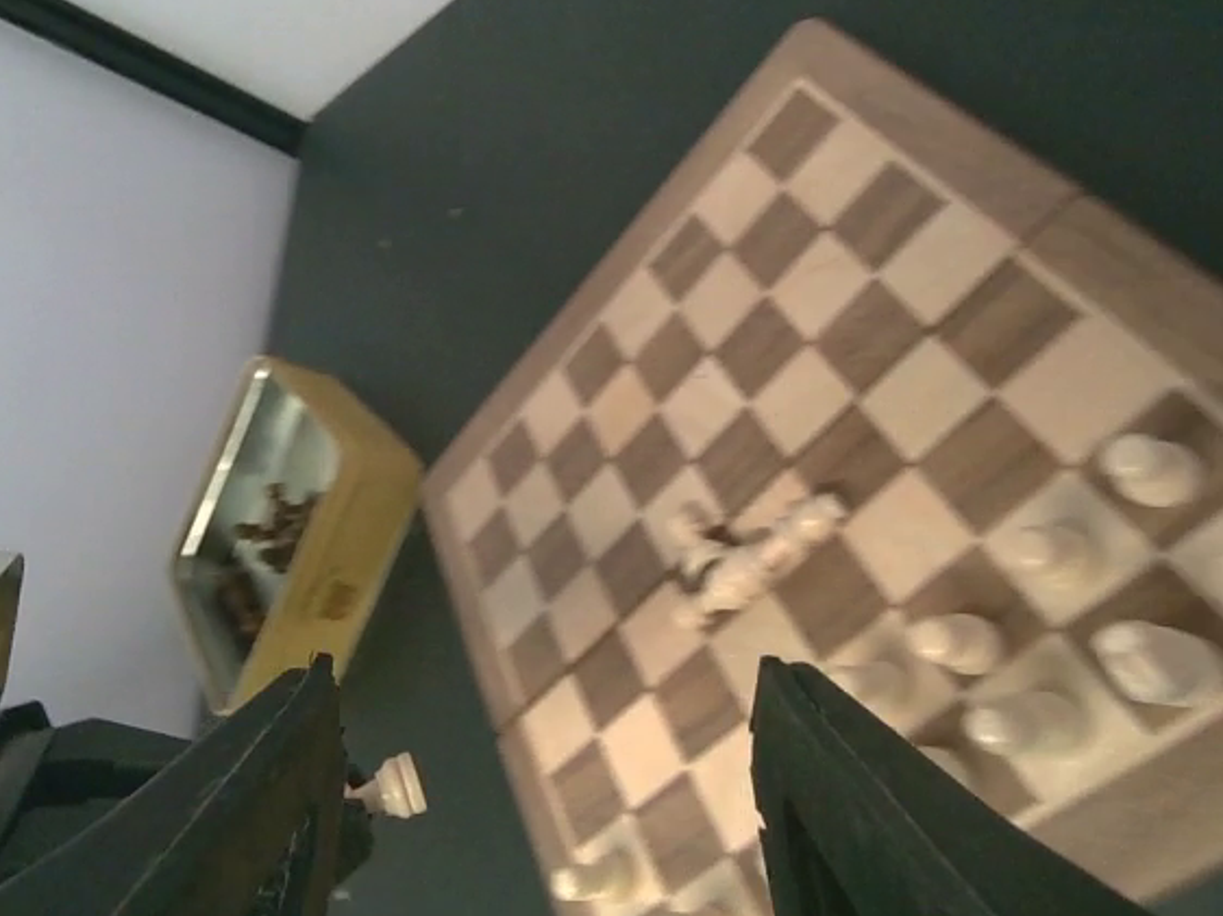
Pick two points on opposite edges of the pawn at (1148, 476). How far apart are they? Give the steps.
Real span: about 1.6 cm
Opposite edges: (1141, 502), (1159, 440)
Apparent span = sqrt((1159 - 1141)^2 + (502 - 440)^2) = 65 px
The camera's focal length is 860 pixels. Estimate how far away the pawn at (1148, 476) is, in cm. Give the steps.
Depth = focal length * real span / apparent span = 860 * 1.6 / 65 = 21.2 cm
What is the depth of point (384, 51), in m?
0.756
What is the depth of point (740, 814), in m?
0.269
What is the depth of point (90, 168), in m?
0.742
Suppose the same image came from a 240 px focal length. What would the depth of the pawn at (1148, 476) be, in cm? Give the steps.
Depth = focal length * real span / apparent span = 240 * 1.6 / 65 = 5.9 cm
